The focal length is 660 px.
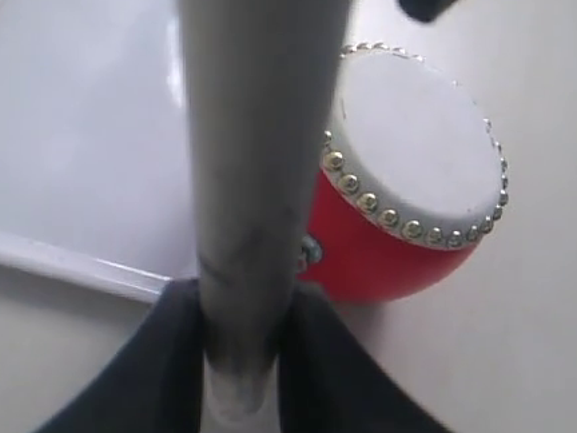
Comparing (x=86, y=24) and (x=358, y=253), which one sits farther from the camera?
(x=86, y=24)

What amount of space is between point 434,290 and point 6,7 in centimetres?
32.3

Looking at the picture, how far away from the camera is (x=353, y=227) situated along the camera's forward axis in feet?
1.054

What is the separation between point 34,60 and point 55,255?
0.126 m

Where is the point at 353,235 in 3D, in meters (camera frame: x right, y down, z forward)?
(0.031, 0.009, 0.324)

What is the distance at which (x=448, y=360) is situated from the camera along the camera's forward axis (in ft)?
1.392

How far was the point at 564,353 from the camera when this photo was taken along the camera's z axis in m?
0.477

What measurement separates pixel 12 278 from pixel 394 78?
0.221 m

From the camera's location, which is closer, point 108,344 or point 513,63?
point 108,344

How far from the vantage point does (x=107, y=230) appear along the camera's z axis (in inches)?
13.77

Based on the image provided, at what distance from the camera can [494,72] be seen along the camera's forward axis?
0.599 m

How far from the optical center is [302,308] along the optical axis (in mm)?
106

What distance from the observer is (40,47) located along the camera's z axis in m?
0.380

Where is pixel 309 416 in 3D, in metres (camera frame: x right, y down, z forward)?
(0.003, 0.025, 0.088)

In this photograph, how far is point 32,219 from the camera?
0.332m

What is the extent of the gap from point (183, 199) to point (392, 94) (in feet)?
0.436

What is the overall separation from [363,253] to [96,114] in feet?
0.578

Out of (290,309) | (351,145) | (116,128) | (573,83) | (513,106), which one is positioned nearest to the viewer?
(290,309)

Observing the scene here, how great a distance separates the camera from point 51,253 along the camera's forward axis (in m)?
0.326

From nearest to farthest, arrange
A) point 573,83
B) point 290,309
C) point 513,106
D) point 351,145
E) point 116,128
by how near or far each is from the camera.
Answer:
point 290,309
point 351,145
point 116,128
point 513,106
point 573,83

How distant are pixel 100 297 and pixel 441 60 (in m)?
0.371

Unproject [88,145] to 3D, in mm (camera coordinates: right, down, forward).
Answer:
(-114, -41, 367)

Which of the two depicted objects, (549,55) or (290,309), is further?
(549,55)
